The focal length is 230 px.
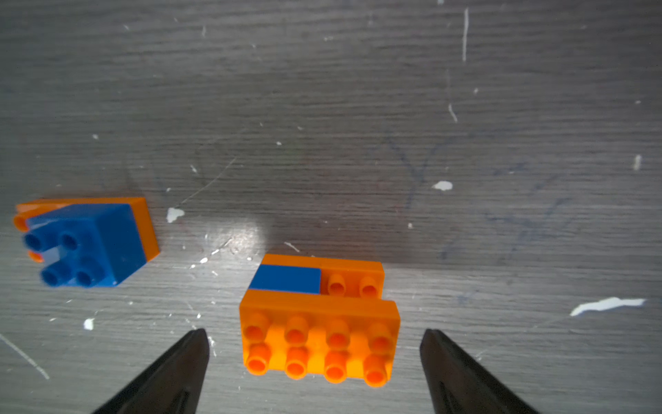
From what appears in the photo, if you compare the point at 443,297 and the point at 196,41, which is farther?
the point at 443,297

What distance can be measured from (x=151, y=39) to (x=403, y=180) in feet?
0.400

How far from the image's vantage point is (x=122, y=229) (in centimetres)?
10.7

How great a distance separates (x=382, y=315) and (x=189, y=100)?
117mm

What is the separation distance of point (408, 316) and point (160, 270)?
0.469 feet

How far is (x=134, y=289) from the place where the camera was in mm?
140

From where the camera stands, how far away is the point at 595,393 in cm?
13.4

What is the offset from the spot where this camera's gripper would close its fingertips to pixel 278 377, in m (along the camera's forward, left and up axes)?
(0.058, 0.030, -0.054)

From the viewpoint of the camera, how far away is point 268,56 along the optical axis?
0.095 meters

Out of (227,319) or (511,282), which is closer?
(511,282)

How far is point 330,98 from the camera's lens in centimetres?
9.8

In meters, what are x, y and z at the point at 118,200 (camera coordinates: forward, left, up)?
(0.117, 0.103, 0.003)

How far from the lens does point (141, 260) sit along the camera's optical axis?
0.118 metres

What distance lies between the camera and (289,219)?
0.117 m

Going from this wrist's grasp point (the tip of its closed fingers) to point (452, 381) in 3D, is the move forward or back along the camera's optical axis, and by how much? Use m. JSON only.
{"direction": "back", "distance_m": 0.020}

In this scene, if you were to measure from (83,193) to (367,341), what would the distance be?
0.157 metres

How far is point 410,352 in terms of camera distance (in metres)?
0.136

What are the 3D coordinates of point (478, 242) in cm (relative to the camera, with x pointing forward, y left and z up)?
(11.2, -7.6, -1.5)

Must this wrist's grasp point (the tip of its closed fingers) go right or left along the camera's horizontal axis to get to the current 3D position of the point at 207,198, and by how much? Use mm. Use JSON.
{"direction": "left", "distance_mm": 59}

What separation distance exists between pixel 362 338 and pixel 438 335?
28 millimetres

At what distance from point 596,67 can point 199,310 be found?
0.214 meters

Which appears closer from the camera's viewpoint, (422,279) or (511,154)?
(511,154)

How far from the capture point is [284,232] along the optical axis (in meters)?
0.119

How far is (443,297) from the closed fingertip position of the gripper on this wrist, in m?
0.070

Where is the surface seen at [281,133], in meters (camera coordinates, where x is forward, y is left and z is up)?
(0.104, 0.018, 0.031)
